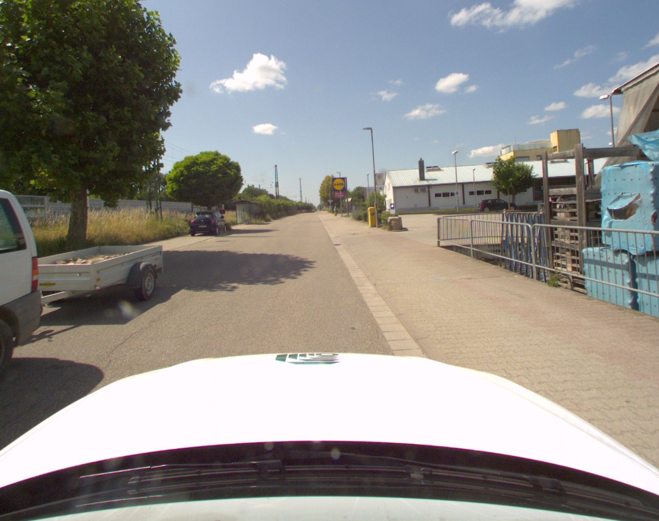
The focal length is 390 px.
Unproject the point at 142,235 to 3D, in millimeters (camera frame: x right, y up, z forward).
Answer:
(-9205, 1181, 18305)

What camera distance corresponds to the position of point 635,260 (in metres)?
5.93

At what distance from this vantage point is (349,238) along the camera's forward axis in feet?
58.9

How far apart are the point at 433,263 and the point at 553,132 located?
87.3m

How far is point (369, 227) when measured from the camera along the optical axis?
25.0 metres

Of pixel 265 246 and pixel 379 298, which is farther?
pixel 265 246

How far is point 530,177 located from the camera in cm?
5363

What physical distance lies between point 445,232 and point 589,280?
6.12m

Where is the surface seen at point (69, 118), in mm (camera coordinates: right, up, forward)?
(-6585, 3518, 8904)

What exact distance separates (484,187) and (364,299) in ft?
190

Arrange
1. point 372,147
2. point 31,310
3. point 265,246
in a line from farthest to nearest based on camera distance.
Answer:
point 372,147, point 265,246, point 31,310

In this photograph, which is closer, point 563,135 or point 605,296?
point 605,296

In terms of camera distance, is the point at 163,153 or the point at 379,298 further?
the point at 163,153

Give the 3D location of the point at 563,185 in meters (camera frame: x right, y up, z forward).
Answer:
(4.75, 1.55, 8.12)

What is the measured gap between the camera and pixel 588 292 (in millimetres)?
6944

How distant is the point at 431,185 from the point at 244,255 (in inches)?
2009

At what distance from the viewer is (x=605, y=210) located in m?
6.21

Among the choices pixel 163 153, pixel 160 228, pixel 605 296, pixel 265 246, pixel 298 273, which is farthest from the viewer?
pixel 160 228

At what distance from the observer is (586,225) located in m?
6.20

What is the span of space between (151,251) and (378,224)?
1901 cm

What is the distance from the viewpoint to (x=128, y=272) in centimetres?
634

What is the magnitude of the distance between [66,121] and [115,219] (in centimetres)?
870

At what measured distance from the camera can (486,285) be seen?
7182 mm
